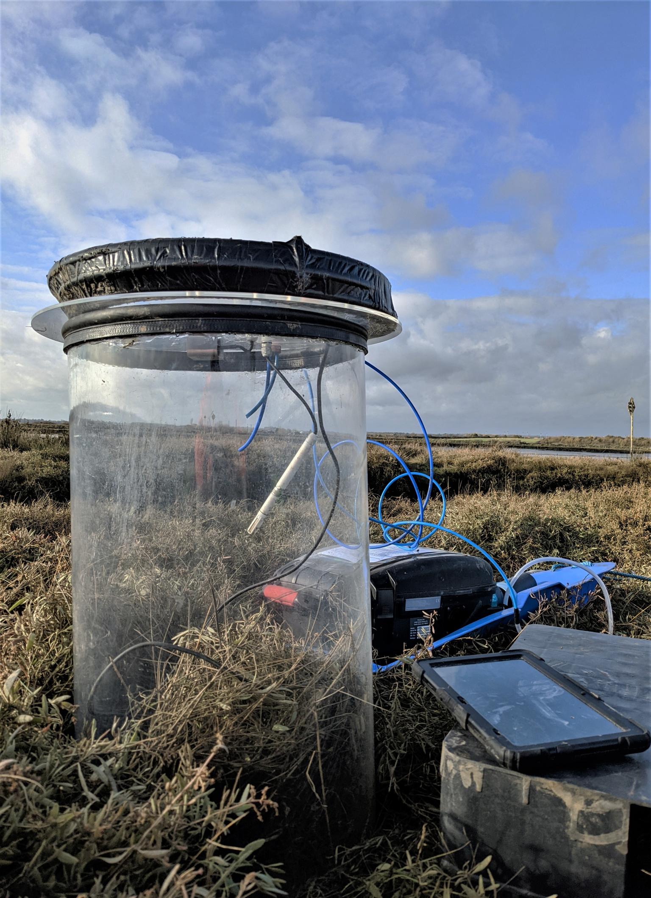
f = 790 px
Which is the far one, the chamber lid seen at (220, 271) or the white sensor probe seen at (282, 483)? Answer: the white sensor probe
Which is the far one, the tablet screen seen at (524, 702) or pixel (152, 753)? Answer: the tablet screen seen at (524, 702)
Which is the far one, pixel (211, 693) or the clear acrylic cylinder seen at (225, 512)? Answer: the clear acrylic cylinder seen at (225, 512)
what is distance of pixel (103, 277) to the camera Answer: 0.693 metres
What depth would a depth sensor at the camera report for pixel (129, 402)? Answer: 0.755 metres
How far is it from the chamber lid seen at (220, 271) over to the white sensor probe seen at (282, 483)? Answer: 0.226 metres
